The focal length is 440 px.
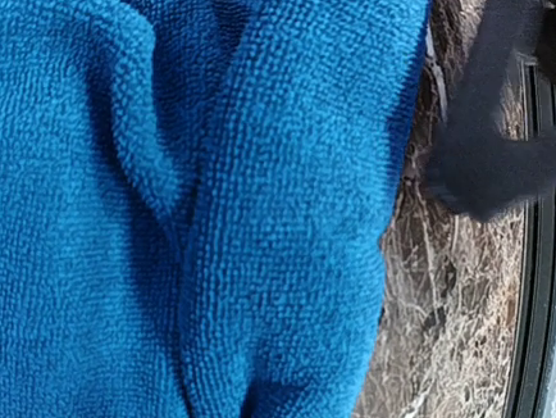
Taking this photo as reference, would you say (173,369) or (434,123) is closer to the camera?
(173,369)

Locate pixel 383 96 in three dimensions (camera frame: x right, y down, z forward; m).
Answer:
(0.020, -0.021, 0.078)

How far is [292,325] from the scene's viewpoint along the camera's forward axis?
0.255 feet

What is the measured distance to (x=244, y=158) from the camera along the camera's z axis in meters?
0.072

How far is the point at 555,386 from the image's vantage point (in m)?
0.207

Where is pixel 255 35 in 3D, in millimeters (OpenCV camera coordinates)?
(-4, -29, 69)

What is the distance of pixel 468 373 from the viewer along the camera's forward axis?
15.5 cm

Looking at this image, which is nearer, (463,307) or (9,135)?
(9,135)

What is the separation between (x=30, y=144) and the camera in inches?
2.72

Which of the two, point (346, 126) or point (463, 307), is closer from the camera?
point (346, 126)

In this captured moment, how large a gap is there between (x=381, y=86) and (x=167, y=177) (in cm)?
4.3

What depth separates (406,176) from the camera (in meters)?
0.134

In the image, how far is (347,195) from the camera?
3.04 inches

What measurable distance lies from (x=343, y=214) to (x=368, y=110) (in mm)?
19

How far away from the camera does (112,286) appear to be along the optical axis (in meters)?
0.081

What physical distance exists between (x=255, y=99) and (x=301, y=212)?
20 mm

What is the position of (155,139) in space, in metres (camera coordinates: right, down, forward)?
(-0.023, -0.013, 0.080)

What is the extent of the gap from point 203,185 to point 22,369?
0.161 ft

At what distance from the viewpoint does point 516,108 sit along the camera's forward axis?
182 millimetres
